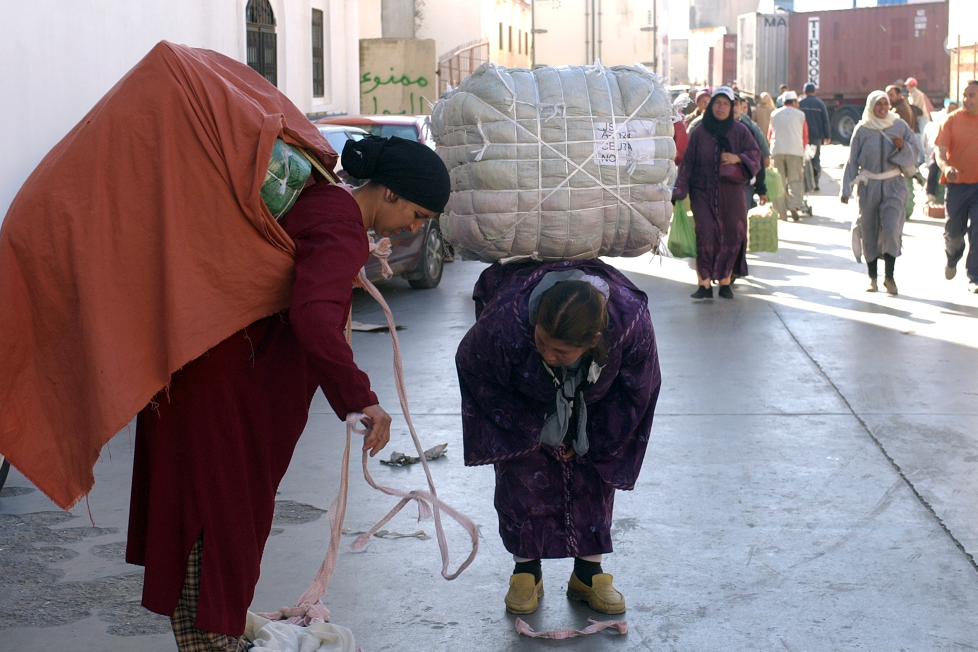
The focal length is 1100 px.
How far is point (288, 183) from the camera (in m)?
2.760
